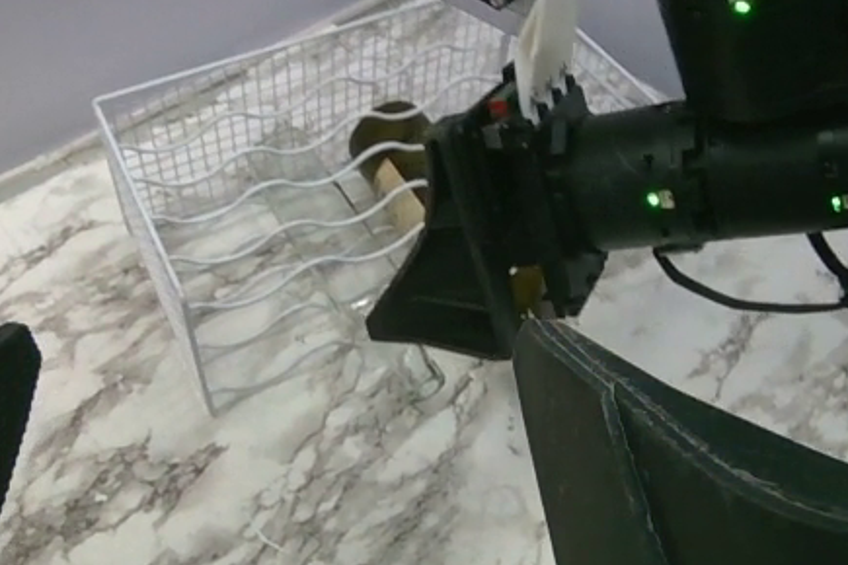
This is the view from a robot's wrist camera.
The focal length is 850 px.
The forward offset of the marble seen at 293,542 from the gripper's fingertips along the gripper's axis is 5 inches.
